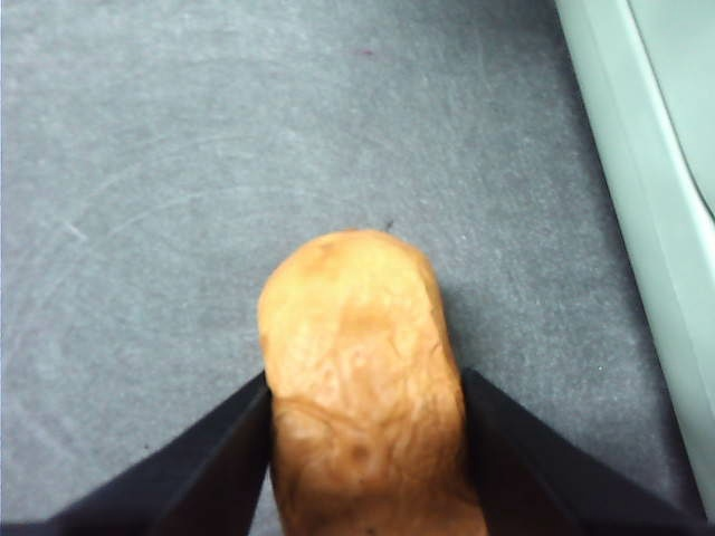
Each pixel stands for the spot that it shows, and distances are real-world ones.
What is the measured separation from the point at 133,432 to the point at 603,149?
16.5 cm

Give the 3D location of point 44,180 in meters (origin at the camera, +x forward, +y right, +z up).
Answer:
(0.164, -0.105, 0.028)

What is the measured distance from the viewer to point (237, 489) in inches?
3.71

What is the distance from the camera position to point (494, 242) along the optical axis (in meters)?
0.174

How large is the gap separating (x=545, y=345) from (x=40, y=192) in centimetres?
17.1

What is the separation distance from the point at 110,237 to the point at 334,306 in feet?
0.316

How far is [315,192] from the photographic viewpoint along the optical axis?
17.3 centimetres

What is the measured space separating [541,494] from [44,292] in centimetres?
15.0

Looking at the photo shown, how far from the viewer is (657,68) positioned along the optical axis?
0.425ft

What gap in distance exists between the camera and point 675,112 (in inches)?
4.96

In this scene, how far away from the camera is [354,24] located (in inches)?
7.58

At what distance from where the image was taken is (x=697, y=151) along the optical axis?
121 mm

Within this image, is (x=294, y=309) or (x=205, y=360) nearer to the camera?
(x=294, y=309)

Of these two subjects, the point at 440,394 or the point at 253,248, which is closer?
the point at 440,394

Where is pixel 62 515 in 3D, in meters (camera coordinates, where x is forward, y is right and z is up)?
(0.068, -0.041, -0.034)

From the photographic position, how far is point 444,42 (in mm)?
194

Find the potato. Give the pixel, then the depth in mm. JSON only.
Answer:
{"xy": [365, 386], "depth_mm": 98}
